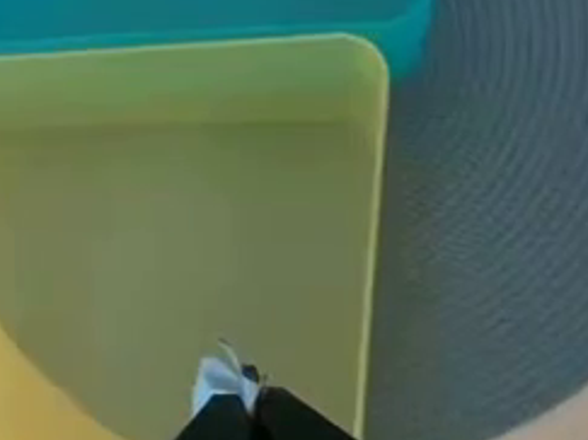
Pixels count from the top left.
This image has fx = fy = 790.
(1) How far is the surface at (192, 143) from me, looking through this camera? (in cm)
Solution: approx. 37.5 cm
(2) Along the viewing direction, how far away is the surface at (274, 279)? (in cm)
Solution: approx. 35.4 cm
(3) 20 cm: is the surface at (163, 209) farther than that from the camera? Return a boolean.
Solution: true
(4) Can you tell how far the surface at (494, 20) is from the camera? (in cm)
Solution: approx. 37.1 cm
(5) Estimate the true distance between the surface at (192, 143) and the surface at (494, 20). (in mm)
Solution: approx. 143 mm
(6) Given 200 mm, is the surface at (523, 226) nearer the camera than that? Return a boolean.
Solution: false
